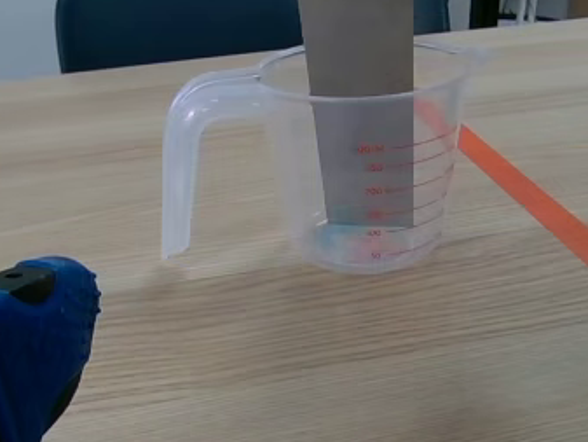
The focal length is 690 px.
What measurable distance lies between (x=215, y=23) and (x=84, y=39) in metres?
0.142

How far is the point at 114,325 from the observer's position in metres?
0.288

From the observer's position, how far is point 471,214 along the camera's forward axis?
359mm

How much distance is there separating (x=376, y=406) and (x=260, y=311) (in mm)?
75

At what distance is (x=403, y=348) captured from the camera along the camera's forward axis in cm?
26.3

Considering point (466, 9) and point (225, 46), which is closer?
point (225, 46)

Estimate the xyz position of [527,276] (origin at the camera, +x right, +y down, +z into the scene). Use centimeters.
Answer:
(10.4, 2.5, 30.3)

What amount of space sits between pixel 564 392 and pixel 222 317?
138 mm

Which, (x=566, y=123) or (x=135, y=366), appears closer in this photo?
(x=135, y=366)

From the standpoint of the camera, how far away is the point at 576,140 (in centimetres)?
43.8

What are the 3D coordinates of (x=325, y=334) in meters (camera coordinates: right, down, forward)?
(0.013, 0.046, 0.274)

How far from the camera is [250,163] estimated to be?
1.431ft

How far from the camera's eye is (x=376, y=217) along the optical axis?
11.14 inches

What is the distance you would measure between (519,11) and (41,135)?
185.3cm

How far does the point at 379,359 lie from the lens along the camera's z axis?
0.259 metres

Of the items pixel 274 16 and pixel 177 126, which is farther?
pixel 274 16

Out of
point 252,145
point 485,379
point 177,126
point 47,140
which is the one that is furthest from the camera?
point 47,140

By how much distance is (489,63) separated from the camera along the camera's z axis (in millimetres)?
596

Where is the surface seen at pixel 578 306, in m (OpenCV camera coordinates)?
(0.119, 0.036, 0.281)

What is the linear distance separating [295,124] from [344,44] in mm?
40

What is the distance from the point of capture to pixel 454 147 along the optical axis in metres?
0.292

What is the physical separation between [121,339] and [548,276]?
0.613ft

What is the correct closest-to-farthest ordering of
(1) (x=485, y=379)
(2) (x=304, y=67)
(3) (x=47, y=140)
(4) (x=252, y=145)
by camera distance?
(1) (x=485, y=379) → (2) (x=304, y=67) → (4) (x=252, y=145) → (3) (x=47, y=140)
